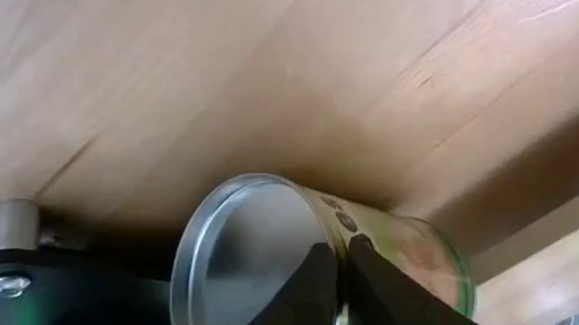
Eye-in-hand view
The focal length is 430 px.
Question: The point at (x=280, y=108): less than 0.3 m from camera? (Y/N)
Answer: Y

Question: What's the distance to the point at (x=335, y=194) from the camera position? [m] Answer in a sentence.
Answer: I'd say 0.181 m.

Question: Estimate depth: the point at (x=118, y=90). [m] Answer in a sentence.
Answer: The depth is 0.116 m.

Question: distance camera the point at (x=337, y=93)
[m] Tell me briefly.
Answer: 0.138 m, roughly.

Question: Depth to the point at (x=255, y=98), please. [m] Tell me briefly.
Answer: 0.130 m or so.

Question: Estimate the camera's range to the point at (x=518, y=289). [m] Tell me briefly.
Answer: About 0.214 m.

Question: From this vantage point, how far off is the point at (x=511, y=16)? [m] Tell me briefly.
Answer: Roughly 0.133 m.

